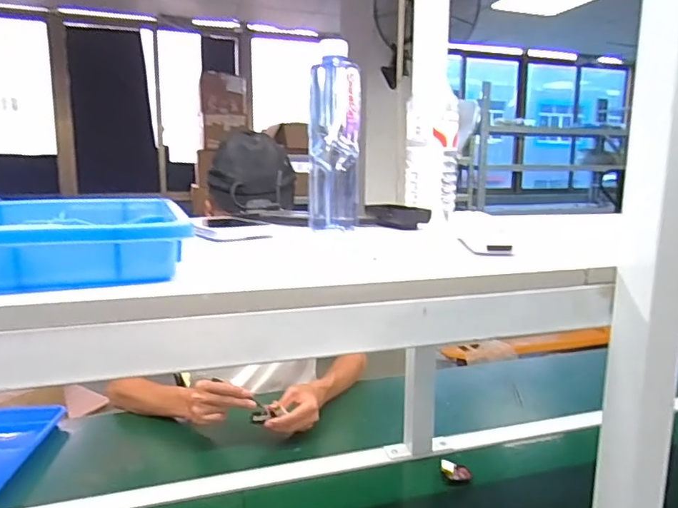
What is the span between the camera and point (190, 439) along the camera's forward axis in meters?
0.978

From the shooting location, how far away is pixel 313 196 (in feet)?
2.067

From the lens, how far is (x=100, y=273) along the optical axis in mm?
356

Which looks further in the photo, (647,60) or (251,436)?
(251,436)

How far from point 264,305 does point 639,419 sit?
32.5 cm

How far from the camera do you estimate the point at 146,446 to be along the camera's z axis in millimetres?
968

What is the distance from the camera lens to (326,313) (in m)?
0.378

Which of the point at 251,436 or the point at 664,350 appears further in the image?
the point at 251,436

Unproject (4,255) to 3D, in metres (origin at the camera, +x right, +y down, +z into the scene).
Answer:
(-0.212, 0.001, 0.332)

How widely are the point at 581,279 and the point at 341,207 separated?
0.949 ft

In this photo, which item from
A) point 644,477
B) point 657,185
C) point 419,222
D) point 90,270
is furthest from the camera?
point 419,222

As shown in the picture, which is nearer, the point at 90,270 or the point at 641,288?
the point at 90,270

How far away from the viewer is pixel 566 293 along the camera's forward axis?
43.2 cm

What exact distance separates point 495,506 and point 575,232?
49.6 centimetres

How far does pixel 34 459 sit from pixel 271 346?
744 mm

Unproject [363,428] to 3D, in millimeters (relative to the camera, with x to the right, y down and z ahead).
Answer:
(48, 342, 1004)

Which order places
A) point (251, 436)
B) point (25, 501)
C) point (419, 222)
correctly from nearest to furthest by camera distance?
1. point (419, 222)
2. point (25, 501)
3. point (251, 436)

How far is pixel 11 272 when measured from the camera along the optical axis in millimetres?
340

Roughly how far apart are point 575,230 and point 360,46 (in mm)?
2391

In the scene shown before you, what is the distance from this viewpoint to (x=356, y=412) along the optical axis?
3.451 ft

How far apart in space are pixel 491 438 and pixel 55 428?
78.7 centimetres

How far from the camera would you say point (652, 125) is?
400 mm

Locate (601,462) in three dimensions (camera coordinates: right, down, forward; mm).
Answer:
(241, 192, 465)
